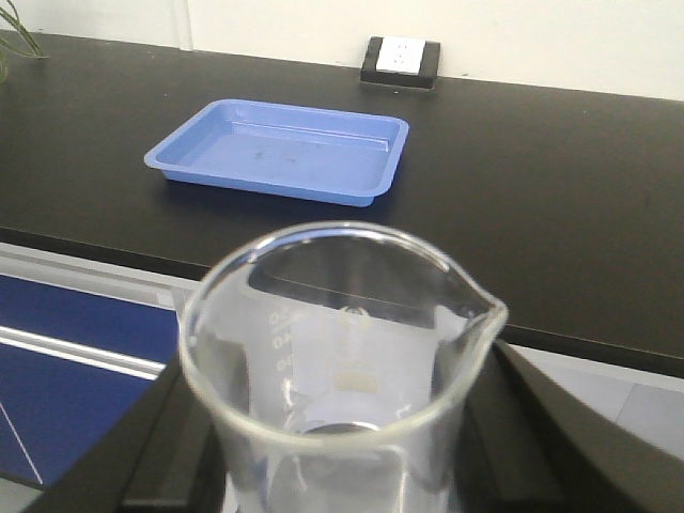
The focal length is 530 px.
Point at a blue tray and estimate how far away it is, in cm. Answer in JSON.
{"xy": [271, 149], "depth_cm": 79.6}
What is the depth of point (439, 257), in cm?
12.0
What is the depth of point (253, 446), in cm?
8.5
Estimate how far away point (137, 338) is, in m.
0.713
